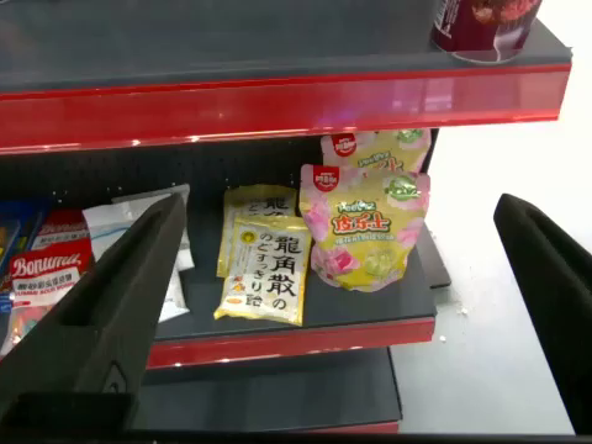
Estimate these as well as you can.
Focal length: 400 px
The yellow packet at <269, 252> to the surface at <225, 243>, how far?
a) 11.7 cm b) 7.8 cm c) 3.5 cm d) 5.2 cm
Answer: b) 7.8 cm
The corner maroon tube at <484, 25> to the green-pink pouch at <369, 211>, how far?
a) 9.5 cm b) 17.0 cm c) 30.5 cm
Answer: c) 30.5 cm
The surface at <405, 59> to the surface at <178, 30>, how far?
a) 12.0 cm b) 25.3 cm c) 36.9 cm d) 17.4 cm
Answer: d) 17.4 cm
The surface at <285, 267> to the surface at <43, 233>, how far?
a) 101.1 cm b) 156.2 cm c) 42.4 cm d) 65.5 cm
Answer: c) 42.4 cm
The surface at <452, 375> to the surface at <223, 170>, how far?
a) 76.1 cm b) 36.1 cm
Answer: a) 76.1 cm
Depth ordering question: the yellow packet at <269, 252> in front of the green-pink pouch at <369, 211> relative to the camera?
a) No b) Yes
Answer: a) No
